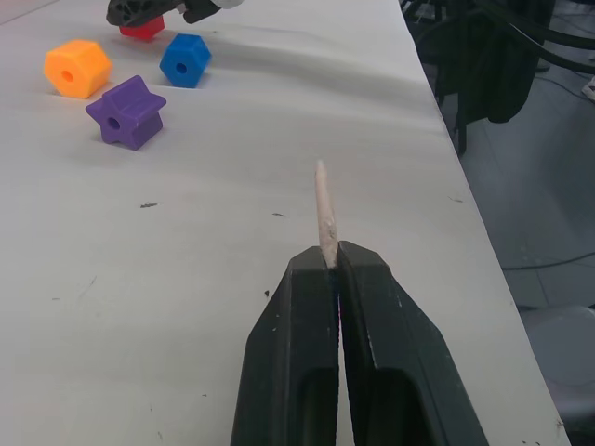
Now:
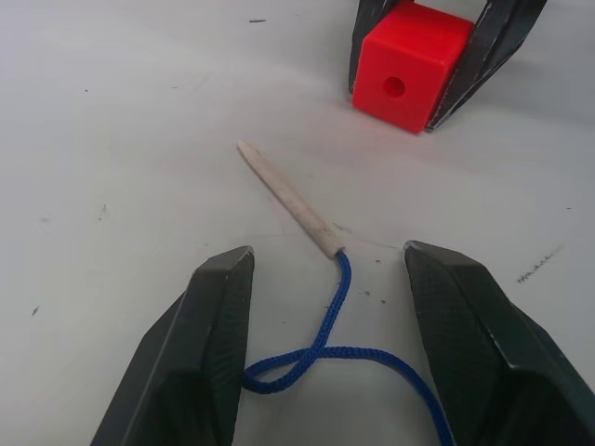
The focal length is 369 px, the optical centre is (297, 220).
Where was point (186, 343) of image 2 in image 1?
on the gripper
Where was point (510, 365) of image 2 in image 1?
on the gripper
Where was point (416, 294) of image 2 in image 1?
on the gripper
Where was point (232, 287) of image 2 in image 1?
on the gripper
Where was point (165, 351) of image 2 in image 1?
on the gripper
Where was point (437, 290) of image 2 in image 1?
on the gripper
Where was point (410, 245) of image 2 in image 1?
on the gripper
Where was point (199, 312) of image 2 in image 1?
on the gripper
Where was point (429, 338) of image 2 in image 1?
on the gripper
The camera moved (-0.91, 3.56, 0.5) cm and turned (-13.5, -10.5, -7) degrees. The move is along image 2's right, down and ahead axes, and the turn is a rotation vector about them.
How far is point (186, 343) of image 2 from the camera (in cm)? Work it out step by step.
Match in image 1: it moves with the camera, so can't triangulate
Estimated depth ≈ 6.1 cm
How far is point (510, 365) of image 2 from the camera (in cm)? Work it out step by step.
Match in image 1: it moves with the camera, so can't triangulate
Estimated depth ≈ 5.7 cm
